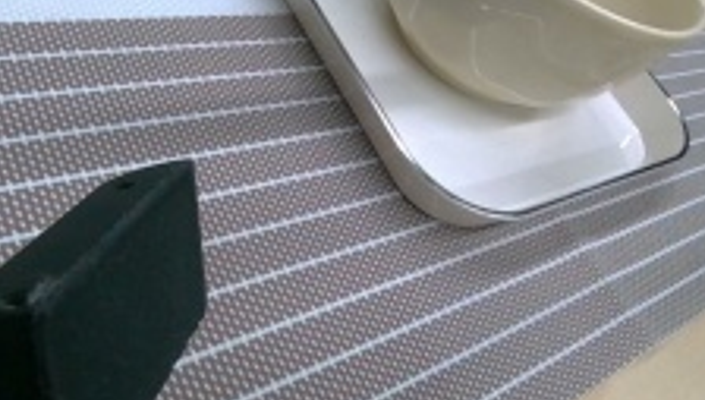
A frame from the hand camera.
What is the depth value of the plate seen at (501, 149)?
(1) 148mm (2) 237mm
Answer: 2
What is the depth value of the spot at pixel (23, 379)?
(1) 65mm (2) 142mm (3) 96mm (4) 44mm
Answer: 1
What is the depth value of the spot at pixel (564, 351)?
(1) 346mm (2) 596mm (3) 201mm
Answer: 3
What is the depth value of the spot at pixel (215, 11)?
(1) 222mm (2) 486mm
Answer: 1
